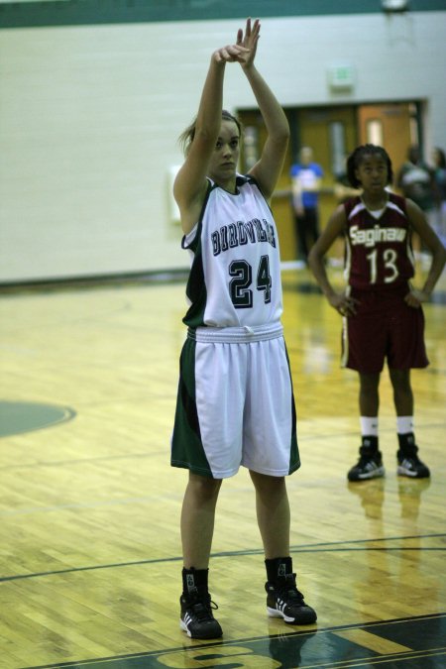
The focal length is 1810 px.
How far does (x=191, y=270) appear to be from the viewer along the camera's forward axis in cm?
529

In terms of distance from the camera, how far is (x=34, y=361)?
1549 cm

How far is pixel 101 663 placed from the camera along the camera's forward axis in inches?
198

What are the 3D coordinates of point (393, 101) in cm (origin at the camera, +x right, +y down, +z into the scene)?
(273, -372, 2892)

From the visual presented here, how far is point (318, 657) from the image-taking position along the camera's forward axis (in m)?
5.00

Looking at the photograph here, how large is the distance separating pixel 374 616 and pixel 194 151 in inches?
59.4

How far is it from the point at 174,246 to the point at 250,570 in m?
21.2

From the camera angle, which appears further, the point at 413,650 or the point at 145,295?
the point at 145,295

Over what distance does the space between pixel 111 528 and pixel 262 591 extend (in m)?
1.54

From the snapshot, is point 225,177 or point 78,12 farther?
point 78,12

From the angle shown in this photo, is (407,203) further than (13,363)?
No

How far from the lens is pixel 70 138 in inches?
1042

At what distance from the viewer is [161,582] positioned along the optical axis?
6.26 m

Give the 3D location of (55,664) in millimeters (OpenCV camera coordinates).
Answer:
(-470, 923, 5060)

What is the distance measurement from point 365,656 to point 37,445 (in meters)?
5.51

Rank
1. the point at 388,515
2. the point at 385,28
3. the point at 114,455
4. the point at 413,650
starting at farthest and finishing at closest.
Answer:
the point at 385,28, the point at 114,455, the point at 388,515, the point at 413,650

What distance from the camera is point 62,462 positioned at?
954cm

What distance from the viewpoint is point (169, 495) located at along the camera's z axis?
8.32 metres

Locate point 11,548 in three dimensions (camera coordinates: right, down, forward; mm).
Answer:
(-825, 835, 7053)

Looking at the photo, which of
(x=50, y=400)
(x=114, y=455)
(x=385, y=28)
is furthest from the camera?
(x=385, y=28)

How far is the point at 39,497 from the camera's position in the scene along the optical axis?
841cm

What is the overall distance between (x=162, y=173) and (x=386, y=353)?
19081mm

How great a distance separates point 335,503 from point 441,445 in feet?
5.73
